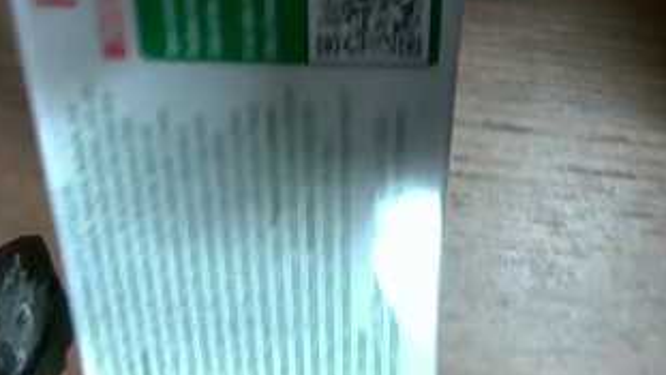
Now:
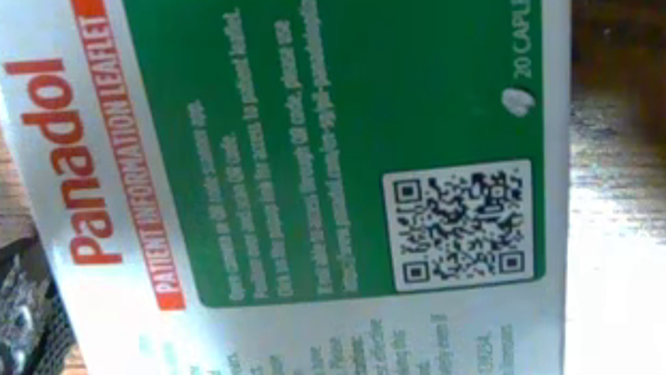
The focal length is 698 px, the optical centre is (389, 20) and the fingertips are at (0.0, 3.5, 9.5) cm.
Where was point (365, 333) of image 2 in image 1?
[280, 101]
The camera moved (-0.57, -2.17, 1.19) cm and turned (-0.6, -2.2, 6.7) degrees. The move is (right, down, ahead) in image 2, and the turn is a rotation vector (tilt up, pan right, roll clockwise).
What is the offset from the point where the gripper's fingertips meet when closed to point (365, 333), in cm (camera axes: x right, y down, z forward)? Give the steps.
Match in image 1: (280, 101)
Lens distortion: small
Without the rotation = (280, 101) rotated by (0.6, 2.2, -6.7) degrees = (317, 104)
Disparity in y = 104 - 333 = -229 px
Pixels from centre = 104 - 20 = 84 px
Depth = (focal length * move down - pixels from centre * move ahead) / disparity = (698 * (-2.17) - 84 * 1.19) / (-229) = (-1514.66 - 99.96) / (-229) = -1614.62 / (-229) = 7.1 cm
Right of the camera = (x - centre x) * depth / focal length = (365 - 389) * 7.1 / 698 = -0.2 cm
Down from the camera = (y - centre y) * depth / focal length = (333 - 20) * 7.1 / 698 = 3.2 cm
From the fingertips = (right, down, depth) - fingertips = (-0.2, 3.2, 7.1) - (0.0, 3.5, 9.5) = (-0.2, -0.3, -2.4) cm
Between the fingers? maybe
